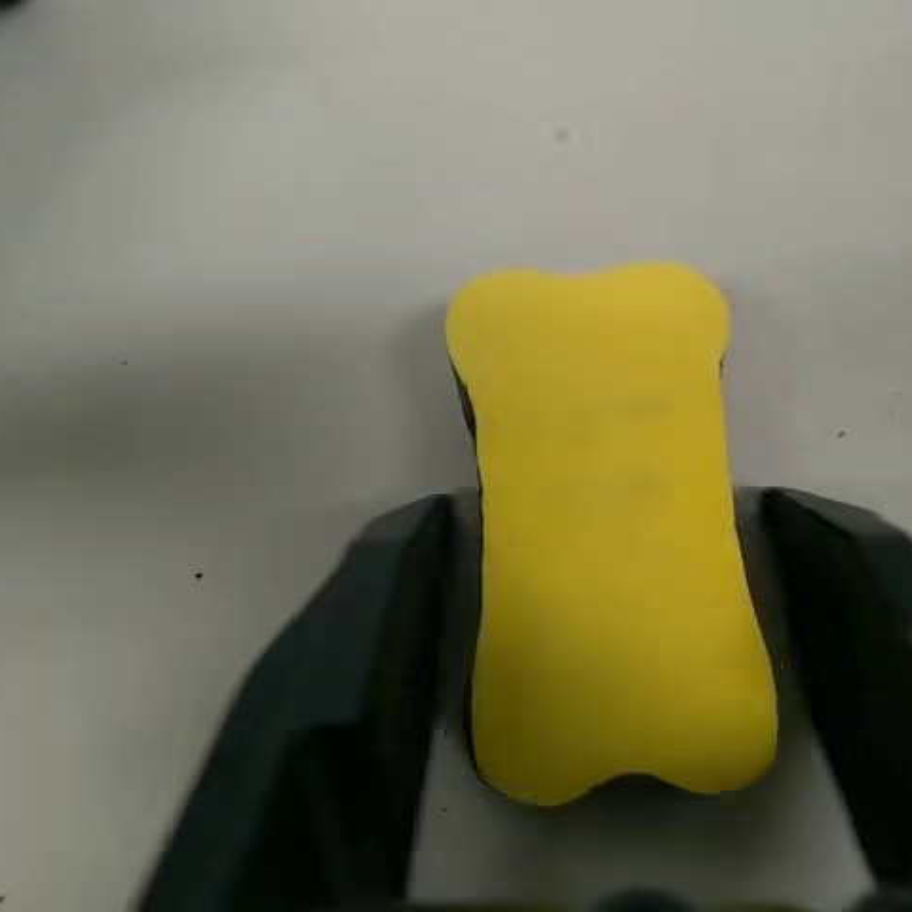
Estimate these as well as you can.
gripper aperture needed for the yellow eraser (mm)? Leave out the unit.
30
Give me a length estimate for the yellow eraser. [mm] Leave out the unit.
65
Along the viewing direction, how far away is the yellow eraser (mm)? Leave out the unit.
88
